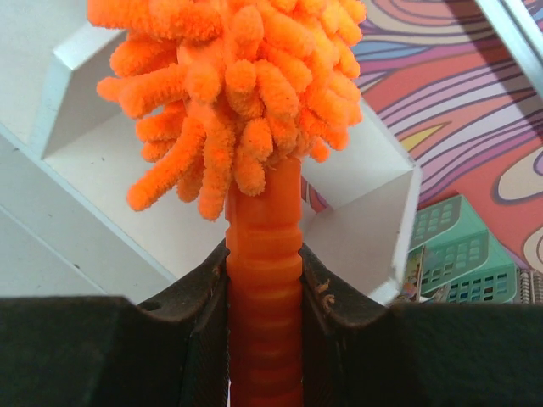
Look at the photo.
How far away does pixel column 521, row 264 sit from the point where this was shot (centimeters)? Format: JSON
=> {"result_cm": 57}
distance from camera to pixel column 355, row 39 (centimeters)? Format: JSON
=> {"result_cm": 11}
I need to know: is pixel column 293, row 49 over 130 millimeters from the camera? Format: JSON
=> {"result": false}
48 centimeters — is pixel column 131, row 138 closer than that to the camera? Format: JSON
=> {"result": true}
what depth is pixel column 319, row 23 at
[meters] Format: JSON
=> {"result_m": 0.10}
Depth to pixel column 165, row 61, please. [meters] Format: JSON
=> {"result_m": 0.09}
